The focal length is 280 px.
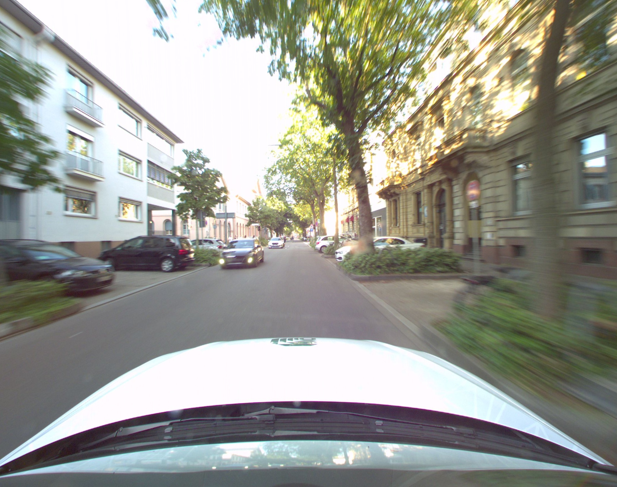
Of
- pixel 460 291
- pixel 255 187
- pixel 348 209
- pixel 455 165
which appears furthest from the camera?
pixel 255 187

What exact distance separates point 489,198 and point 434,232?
17.8 feet

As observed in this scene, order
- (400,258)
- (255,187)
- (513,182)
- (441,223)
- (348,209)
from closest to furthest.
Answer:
(400,258)
(513,182)
(441,223)
(348,209)
(255,187)

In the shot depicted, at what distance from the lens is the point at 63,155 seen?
531 centimetres

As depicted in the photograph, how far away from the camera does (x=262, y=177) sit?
3068 cm

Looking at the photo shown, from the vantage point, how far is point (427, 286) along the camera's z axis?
7872 mm

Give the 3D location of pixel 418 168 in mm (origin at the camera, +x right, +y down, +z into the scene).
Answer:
(7474, -5106, 19469)

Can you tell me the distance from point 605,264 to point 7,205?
20.5 meters

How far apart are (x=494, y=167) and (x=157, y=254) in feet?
48.8

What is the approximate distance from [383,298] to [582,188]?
7519 mm

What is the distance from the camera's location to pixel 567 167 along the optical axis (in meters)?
8.96

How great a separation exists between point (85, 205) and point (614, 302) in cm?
2179

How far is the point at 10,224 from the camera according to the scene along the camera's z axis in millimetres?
10535

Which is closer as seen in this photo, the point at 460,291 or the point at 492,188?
the point at 460,291

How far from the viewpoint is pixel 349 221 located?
44670mm

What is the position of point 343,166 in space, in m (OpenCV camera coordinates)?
(1.36, -3.03, 11.07)

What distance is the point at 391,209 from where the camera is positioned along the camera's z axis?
25.3m

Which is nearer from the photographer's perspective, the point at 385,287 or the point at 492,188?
the point at 385,287

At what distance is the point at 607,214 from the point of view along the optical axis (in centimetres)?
794

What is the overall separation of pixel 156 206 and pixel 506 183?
23135 mm

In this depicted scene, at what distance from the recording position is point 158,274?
11.6 m

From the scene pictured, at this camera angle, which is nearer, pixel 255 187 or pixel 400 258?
pixel 400 258

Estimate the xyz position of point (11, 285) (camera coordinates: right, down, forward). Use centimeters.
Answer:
(-588, 82, 513)
